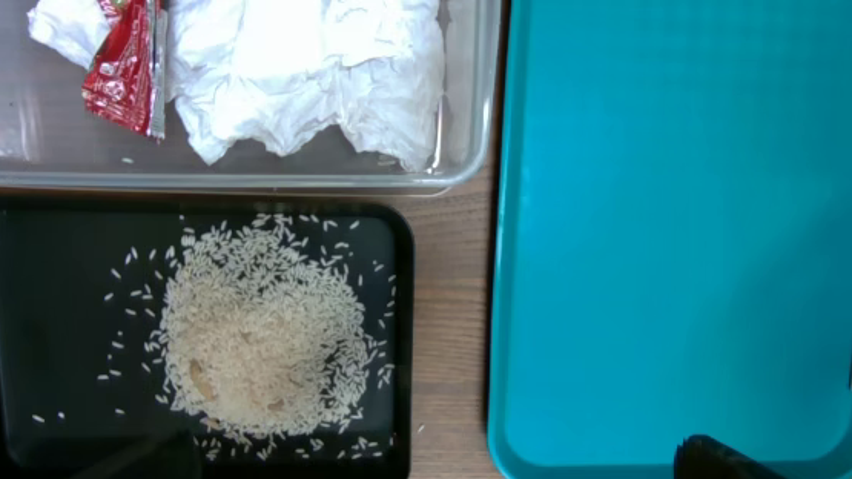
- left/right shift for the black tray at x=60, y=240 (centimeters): 23 left
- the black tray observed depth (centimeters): 30
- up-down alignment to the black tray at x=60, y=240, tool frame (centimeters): 4 down
